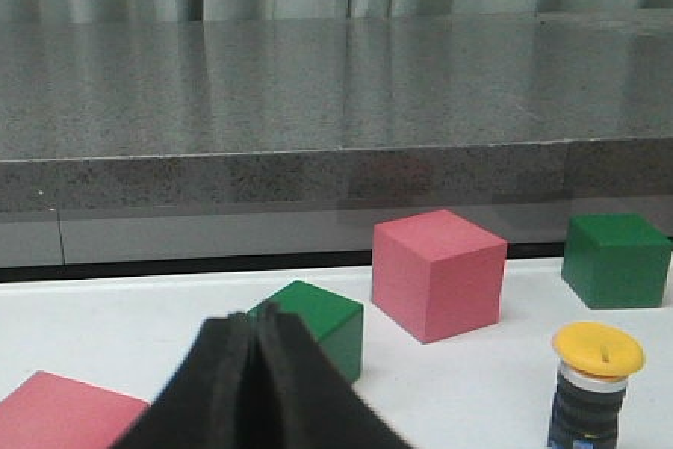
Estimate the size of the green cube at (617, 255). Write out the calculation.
Physical size ≈ 6.6 cm
Opposite edges: (617, 213), (617, 307)
Size in pixels = 307 - 213 = 94 px
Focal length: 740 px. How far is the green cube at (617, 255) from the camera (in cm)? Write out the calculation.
Depth = focal length × physical size / size in pixels = 740 × 6.6 / 94 = 52.0 cm
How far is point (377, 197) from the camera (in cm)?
54.7
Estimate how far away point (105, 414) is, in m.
0.321
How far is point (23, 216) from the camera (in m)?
0.549
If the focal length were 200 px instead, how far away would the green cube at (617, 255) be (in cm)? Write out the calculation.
Depth = focal length × physical size / size in pixels = 200 × 6.6 / 94 = 14.0 cm
